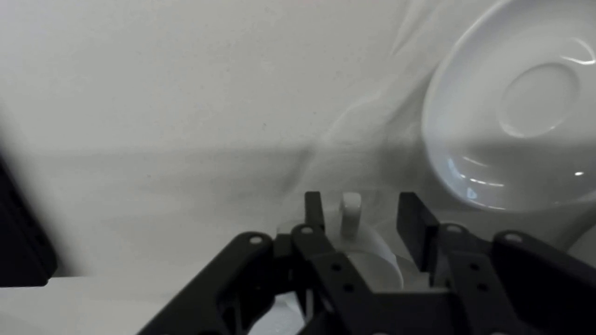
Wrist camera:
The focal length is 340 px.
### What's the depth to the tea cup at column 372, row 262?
The tea cup at column 372, row 262 sits about 16.2cm away.

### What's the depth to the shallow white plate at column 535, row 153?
The shallow white plate at column 535, row 153 sits about 17.8cm away.

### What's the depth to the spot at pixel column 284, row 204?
The spot at pixel column 284, row 204 sits about 21.3cm away.

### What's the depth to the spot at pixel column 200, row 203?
The spot at pixel column 200, row 203 sits about 21.5cm away.

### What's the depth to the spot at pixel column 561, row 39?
The spot at pixel column 561, row 39 sits about 15.0cm away.

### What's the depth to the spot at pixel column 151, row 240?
The spot at pixel column 151, row 240 sits about 23.3cm away.

